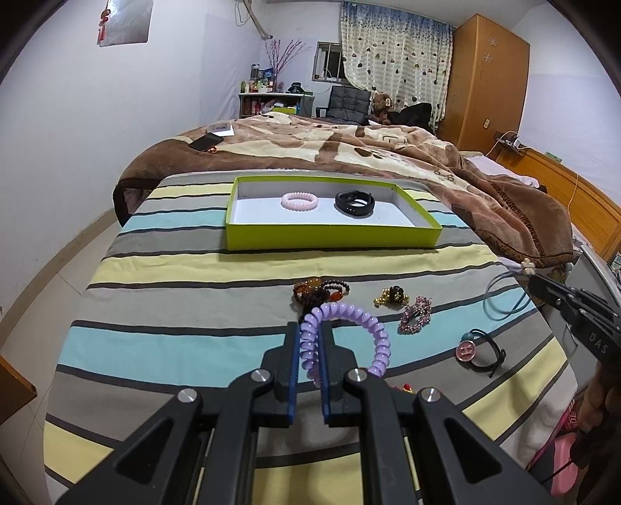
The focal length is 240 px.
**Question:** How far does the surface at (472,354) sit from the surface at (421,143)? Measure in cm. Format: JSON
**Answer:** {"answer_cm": 142.8}

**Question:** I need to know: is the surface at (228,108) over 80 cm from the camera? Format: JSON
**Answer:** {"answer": true}

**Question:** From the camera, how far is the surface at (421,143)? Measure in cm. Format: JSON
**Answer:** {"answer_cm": 119.5}

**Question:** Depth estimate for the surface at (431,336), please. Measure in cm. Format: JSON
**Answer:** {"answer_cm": 19.4}

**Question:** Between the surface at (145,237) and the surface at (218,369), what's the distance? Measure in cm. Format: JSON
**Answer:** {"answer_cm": 21.0}

